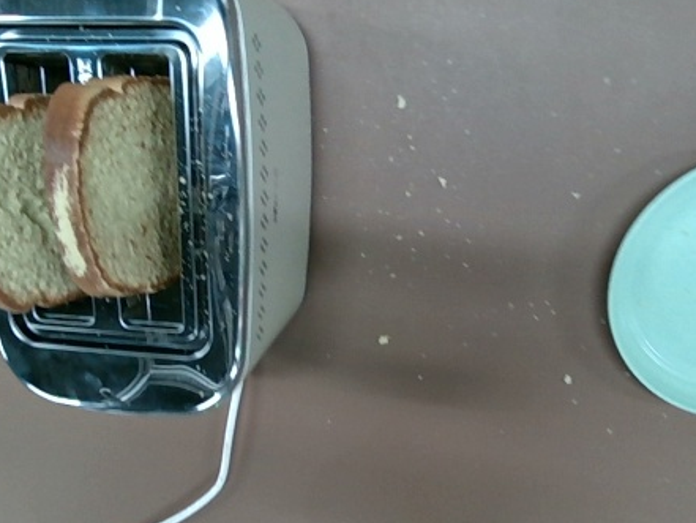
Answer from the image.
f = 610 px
[INFO] the toaster at pixel (273, 182) camera depth: 36.0 cm.
[INFO] the spot at pixel (35, 419) depth: 56.7 cm.
[INFO] the spot at pixel (654, 22) z distance from camera: 42.7 cm.
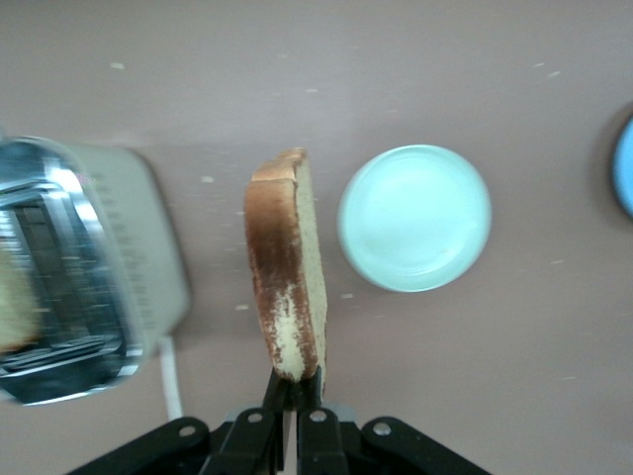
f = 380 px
[INFO] the slice at pixel (287, 268) camera depth: 13.5 cm.
[INFO] the spot at pixel (516, 327) depth: 56.7 cm.
[INFO] the spot at pixel (10, 273) z distance from camera: 33.5 cm.
